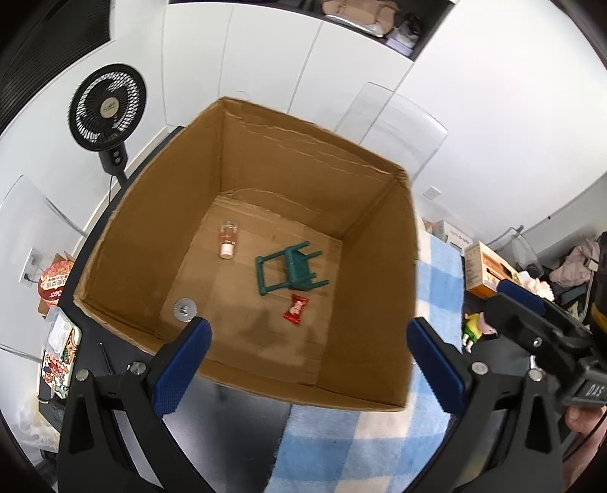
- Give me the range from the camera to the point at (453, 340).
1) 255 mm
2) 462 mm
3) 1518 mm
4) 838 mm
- 2) 462 mm
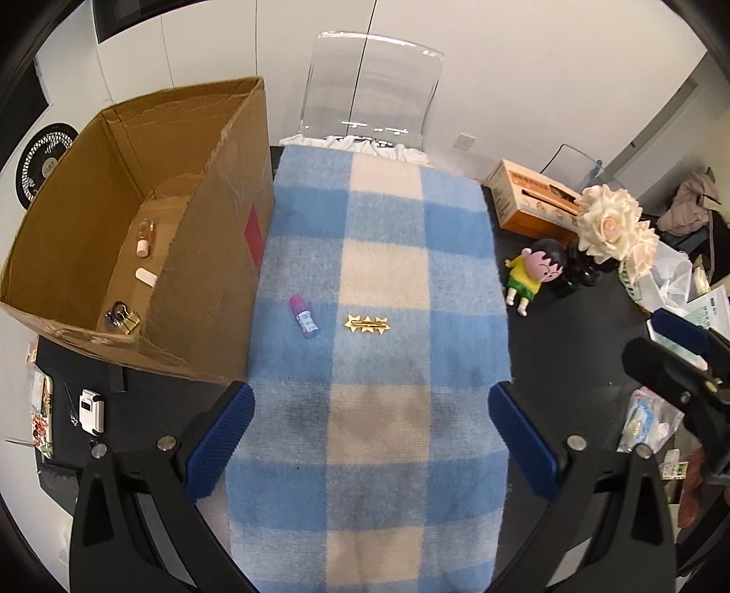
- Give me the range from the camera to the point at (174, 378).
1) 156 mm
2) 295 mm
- 2) 295 mm
